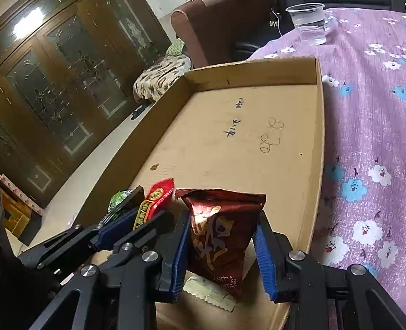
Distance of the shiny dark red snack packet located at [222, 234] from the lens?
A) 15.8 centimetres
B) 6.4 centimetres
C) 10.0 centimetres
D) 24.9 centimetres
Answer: C
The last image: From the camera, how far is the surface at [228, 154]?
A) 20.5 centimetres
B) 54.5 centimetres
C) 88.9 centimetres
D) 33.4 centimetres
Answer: A
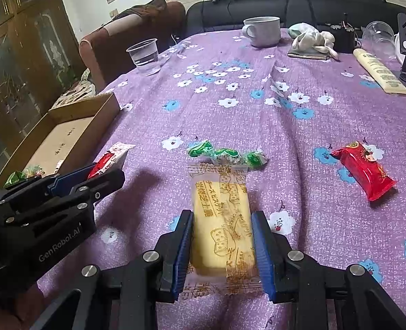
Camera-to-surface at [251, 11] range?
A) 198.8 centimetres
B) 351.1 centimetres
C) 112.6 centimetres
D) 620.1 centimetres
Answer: C
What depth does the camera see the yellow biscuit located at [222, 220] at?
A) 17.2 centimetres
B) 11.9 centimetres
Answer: B
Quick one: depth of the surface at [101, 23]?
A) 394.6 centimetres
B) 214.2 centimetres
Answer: B
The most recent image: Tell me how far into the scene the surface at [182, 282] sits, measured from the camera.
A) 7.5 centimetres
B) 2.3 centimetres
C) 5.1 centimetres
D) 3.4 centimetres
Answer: A
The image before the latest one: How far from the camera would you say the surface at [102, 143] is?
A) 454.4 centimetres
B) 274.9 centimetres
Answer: B
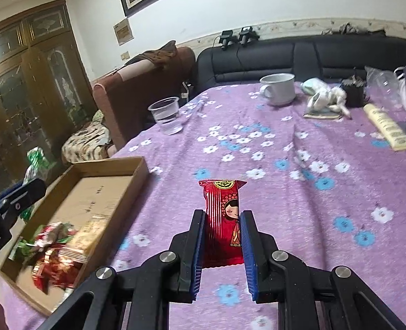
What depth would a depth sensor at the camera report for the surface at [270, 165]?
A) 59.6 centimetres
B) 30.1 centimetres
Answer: B
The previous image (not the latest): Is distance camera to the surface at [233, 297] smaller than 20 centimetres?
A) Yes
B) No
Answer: A
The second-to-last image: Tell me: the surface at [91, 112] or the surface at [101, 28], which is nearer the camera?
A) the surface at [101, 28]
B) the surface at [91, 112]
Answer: B
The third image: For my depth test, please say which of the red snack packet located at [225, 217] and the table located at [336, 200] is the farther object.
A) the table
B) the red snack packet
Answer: A
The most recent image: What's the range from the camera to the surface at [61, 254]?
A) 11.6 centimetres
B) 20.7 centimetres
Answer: B
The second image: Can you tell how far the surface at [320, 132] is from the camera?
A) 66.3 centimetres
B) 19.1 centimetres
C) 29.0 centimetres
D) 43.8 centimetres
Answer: B
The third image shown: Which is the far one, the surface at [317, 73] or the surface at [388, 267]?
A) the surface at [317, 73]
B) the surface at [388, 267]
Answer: A
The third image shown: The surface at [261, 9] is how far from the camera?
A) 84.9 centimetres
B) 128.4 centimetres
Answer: B
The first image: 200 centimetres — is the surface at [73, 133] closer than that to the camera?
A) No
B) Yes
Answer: A
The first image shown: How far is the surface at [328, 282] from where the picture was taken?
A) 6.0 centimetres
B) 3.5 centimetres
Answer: A
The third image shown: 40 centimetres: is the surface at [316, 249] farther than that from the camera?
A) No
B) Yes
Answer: A
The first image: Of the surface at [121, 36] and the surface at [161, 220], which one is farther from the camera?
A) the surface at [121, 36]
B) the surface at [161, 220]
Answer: A
